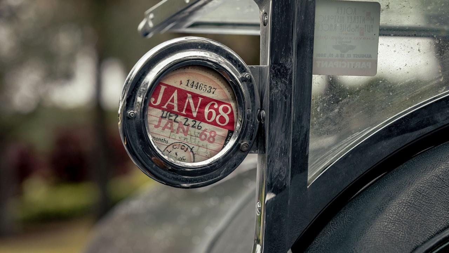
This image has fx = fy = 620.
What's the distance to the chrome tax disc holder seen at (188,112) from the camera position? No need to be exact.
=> The range from the camera to the chrome tax disc holder seen at (188,112) is 435 millimetres.
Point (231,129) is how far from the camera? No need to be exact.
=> The depth of point (231,129) is 441 millimetres.
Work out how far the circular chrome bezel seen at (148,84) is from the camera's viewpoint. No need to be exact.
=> The distance from the camera to the circular chrome bezel seen at (148,84) is 422 millimetres.
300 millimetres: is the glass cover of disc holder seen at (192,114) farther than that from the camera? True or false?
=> True.
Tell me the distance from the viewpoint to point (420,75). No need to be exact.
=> From where the picture was taken, point (420,75) is about 468 millimetres away.
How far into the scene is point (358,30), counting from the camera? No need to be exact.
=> Looking through the camera, point (358,30) is about 448 millimetres away.
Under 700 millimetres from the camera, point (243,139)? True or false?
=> True.
